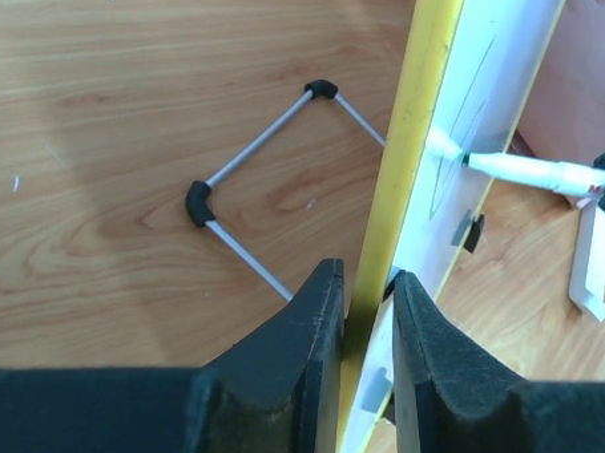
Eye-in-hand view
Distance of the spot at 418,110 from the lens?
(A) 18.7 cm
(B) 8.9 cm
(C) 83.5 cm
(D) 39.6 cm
(B) 8.9 cm
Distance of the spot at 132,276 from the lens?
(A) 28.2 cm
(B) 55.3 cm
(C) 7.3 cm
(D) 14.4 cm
(A) 28.2 cm
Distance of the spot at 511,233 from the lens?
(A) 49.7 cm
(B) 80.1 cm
(A) 49.7 cm
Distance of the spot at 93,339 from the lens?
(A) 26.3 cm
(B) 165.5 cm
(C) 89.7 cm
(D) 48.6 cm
(A) 26.3 cm
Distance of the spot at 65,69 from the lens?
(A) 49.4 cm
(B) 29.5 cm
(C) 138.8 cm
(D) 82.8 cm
(B) 29.5 cm
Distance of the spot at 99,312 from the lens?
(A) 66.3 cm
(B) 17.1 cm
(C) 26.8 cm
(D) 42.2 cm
(C) 26.8 cm
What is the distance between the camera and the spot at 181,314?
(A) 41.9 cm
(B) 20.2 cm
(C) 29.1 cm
(C) 29.1 cm
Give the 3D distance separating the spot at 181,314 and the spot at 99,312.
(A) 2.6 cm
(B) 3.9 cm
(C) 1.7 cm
(B) 3.9 cm
